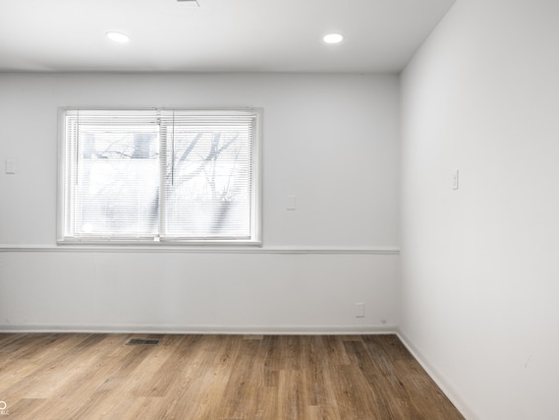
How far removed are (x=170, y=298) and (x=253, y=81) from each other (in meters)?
2.30

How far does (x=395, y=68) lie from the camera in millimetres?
3591

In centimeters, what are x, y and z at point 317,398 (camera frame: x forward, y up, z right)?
(243, -121, 25)

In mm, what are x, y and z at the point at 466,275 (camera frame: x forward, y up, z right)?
(2243, -396, 1123)

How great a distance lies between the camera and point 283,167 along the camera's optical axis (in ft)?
12.3

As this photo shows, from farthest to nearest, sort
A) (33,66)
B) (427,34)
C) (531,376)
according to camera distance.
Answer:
(33,66) > (427,34) > (531,376)

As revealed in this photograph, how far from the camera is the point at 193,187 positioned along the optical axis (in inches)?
150

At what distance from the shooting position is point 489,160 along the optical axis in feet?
6.49

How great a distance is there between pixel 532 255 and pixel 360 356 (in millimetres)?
1890

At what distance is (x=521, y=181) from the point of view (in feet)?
5.51

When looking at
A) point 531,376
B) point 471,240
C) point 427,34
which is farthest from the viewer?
point 427,34

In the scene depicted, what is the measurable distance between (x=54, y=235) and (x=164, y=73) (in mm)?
1946

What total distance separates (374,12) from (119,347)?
3.38 metres

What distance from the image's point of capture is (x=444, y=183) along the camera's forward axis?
8.50ft

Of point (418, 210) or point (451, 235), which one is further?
point (418, 210)

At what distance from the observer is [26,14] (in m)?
2.73

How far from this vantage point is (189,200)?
12.5 ft

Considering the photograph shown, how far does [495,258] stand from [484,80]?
0.97m

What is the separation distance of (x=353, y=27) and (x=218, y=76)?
1531 mm

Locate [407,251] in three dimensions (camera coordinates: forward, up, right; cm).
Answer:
(345, -38, 118)

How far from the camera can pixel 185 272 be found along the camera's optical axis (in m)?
3.78

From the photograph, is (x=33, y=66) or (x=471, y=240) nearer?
(x=471, y=240)

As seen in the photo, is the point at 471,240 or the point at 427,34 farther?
the point at 427,34
